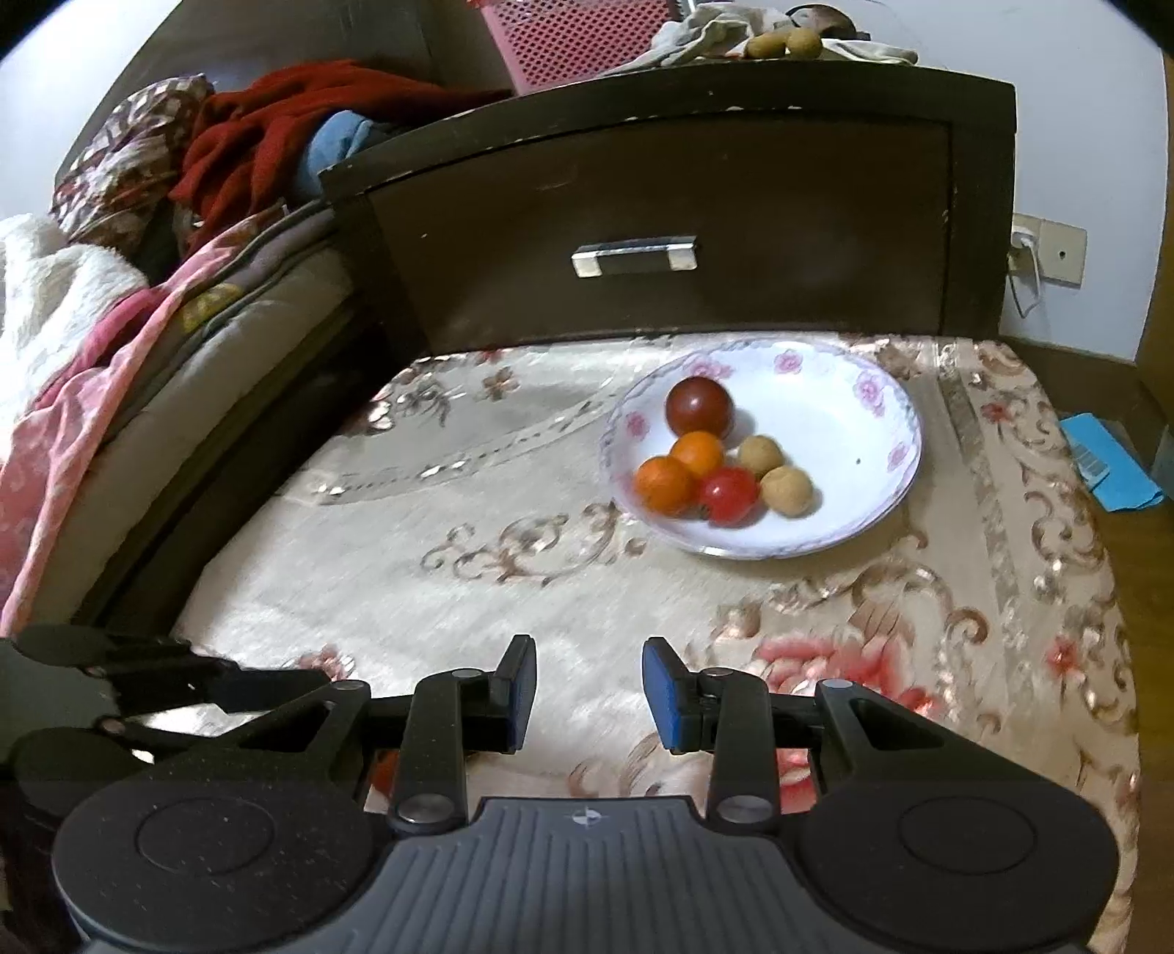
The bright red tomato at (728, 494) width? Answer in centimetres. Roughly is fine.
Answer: 3
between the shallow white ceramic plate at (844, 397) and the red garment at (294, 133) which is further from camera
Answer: red garment
